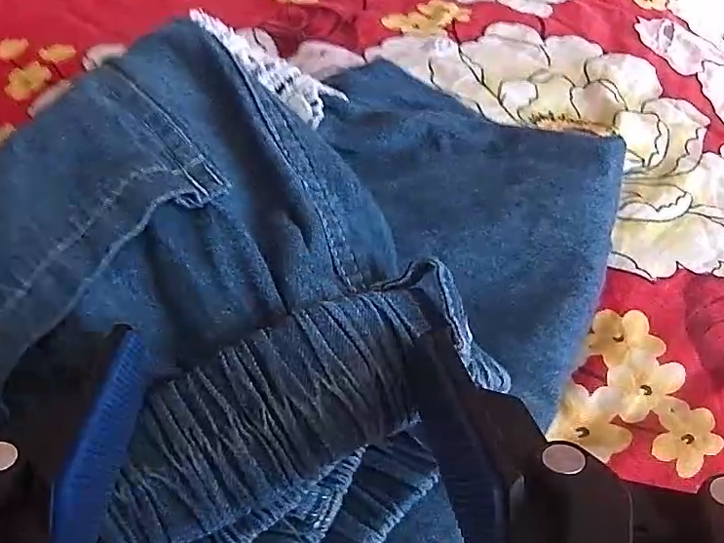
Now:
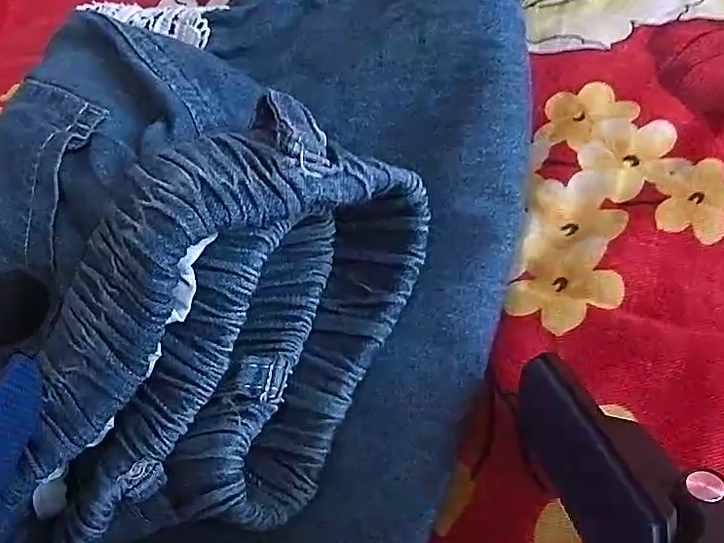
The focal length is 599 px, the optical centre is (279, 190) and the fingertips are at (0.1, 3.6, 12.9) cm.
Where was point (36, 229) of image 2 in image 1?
[89, 241]
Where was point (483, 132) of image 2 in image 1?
[553, 337]
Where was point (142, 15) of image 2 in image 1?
[250, 59]
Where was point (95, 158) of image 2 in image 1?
[215, 242]
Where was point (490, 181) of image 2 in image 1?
[543, 381]
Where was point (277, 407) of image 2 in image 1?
[324, 534]
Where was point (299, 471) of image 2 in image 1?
out of view
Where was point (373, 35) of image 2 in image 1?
[490, 209]
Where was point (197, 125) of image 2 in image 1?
[329, 243]
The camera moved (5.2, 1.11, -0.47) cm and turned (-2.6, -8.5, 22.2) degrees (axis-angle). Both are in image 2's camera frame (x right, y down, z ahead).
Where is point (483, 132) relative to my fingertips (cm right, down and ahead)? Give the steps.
Match in image 1: (553, 337)
Lens distortion: too large to triangulate
Estimated depth ≈ 13.8 cm
Right of the camera ≈ 4.9 cm
Down from the camera ≈ -1.4 cm
From the fingertips = (right, down, depth) − fingertips = (4.9, -1.4, 13.8) − (0.1, 3.6, 12.9) = (4.8, -5.0, 0.9) cm
Between the fingers? no
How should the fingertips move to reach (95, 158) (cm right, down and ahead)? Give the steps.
Match in image 1: (215, 242)
Lens distortion: small
Corrected for the turn = (215, 242) rotated by (2.6, 8.5, -22.2) degrees = (321, 218)
Parallax in x = 321 − 95 = 226 px
Pixels from centre = 321 − 279 = 42 px
Depth = (focal length × move right − pixels from centre × move ahead) / parallax = (599 × 5.2 − 42 × (-0.47)) / 226 = (3114.8 − (-19.74)) / 226 = 3134.54 / 226 = 13.9 cm
Right of the camera ≈ -4.4 cm
Down from the camera ≈ -0.8 cm
From the fingertips = (right, down, depth) − fingertips = (-4.4, -0.8, 13.9) − (0.1, 3.6, 12.9) = (-4.5, -4.4, 1.0) cm
Between the fingers? no
